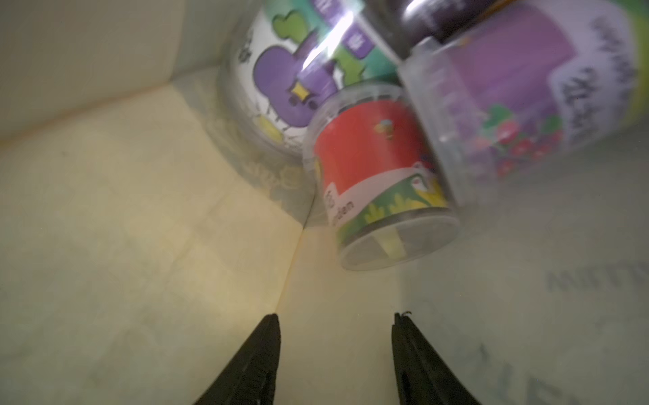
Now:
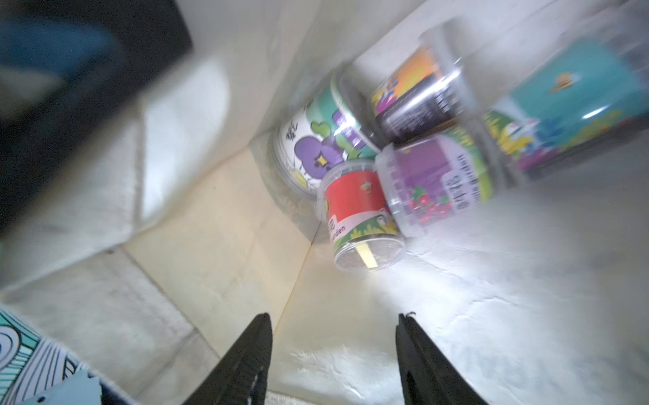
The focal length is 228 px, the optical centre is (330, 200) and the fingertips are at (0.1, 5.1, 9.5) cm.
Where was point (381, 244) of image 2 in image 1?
[419, 228]
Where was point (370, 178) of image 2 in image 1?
[390, 111]
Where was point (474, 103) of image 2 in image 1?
out of view
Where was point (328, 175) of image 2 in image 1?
[315, 118]
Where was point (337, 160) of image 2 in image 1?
[326, 88]
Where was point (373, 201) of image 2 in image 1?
[399, 152]
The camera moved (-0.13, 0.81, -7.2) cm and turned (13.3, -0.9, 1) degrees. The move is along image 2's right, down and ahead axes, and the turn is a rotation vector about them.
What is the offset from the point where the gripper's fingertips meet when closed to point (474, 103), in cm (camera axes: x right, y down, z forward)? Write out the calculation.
In image 1: out of view, so can't triangulate
Depth by eye ~ 14.9 cm
Right of the camera ~ 9.4 cm
Down from the camera ~ -5.9 cm
Offset = (right, down, depth) - fingertips = (9.4, -5.9, 14.9) - (0.1, 5.1, 9.5) = (9.3, -11.0, 5.4) cm
Between the fingers? no
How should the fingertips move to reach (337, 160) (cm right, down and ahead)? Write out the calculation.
In image 1: (326, 88)
Lens distortion: small, but non-square pixels can throw off triangulation
Depth by eye ~ 18.4 cm
Right of the camera ~ 0.6 cm
Down from the camera ~ -3.0 cm
Offset = (right, down, depth) - fingertips = (0.6, -3.0, 18.4) - (0.1, 5.1, 9.5) = (0.5, -8.1, 8.9) cm
Between the fingers? no
